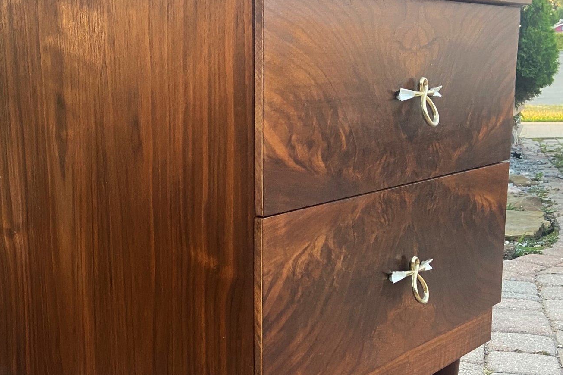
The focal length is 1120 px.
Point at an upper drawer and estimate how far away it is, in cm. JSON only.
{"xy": [362, 82], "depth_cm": 99.6}
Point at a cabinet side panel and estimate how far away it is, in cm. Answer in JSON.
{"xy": [117, 197], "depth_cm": 102.3}
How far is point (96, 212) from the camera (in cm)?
104.3
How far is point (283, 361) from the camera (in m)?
0.965
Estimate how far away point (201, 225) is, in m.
0.962
